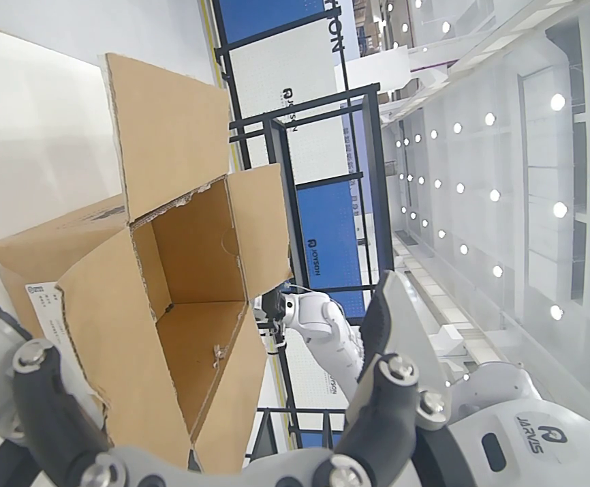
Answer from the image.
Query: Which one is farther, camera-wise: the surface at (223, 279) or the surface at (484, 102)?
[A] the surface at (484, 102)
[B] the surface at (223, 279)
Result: [A]
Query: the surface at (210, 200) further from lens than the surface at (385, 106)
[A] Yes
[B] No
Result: [B]
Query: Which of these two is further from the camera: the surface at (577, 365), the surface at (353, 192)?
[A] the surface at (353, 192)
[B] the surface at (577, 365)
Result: [B]
